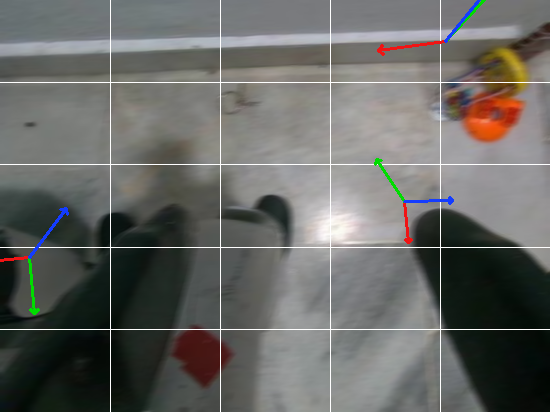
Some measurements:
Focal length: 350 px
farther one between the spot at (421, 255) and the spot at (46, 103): spot at (46, 103)
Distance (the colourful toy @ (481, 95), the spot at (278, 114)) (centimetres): 36.5
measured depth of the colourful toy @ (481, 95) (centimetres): 62.2
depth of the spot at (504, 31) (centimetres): 54.3
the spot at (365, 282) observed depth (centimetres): 63.3
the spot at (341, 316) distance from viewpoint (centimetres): 63.3
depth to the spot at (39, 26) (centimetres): 48.1
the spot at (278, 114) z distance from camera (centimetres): 62.7
